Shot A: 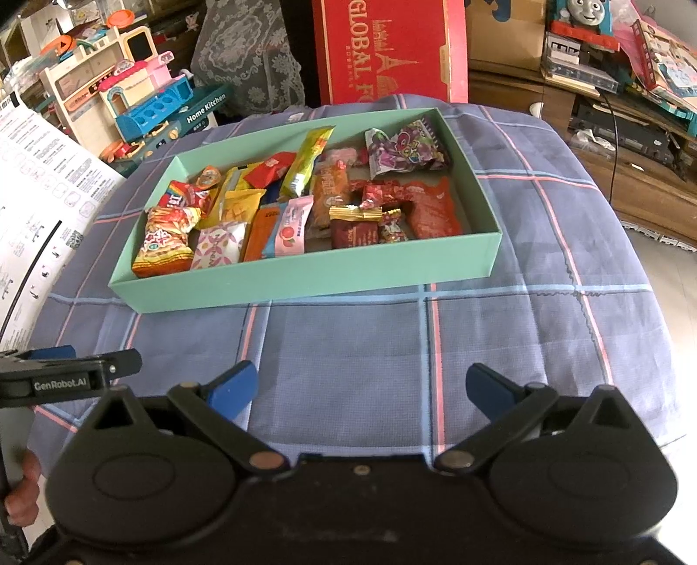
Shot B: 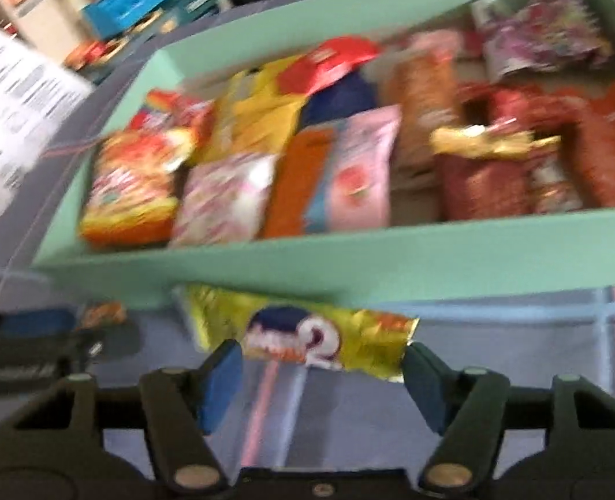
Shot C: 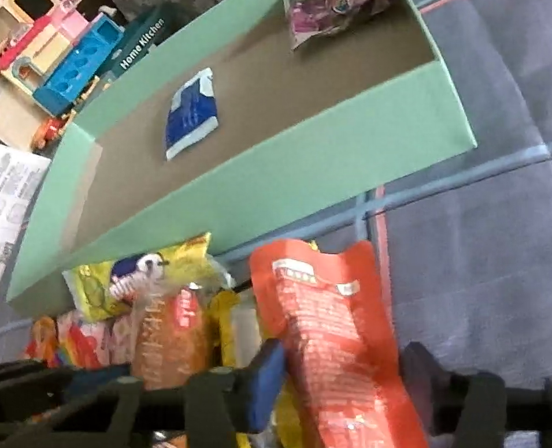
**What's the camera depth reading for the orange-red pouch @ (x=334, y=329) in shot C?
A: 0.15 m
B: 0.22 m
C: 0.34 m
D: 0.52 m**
A

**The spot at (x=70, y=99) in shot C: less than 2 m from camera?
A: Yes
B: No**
A

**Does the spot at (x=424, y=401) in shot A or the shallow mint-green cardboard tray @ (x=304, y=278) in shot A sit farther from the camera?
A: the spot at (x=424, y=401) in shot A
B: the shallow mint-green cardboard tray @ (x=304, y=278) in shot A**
B

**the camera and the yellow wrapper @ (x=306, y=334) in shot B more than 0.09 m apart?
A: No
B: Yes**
B

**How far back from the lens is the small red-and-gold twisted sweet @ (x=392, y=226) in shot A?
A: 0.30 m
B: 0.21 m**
A

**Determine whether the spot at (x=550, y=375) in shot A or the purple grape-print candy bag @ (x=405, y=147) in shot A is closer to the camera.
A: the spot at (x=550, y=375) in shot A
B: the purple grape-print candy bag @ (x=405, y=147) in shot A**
A

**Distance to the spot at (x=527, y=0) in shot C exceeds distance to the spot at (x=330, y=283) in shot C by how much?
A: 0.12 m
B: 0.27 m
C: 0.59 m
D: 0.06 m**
D

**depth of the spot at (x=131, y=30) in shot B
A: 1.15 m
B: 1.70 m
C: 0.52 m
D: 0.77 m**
D

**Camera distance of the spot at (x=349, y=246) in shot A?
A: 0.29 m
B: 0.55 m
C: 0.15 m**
A

